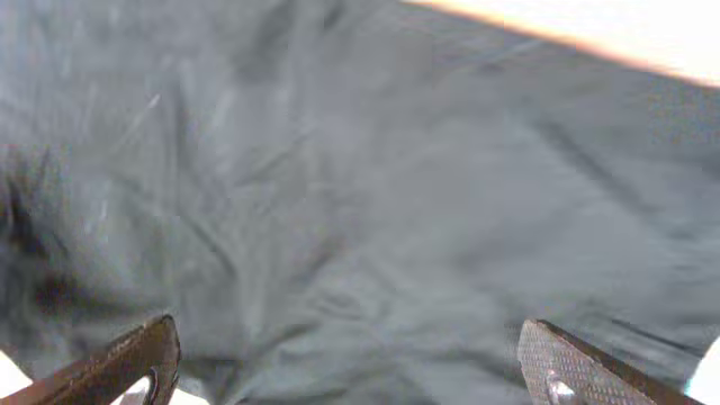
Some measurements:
> How far does the TCP still need to travel forward to reach the level of the dark fabric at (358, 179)?
[a] 13.1 centimetres
[b] 6.2 centimetres
a
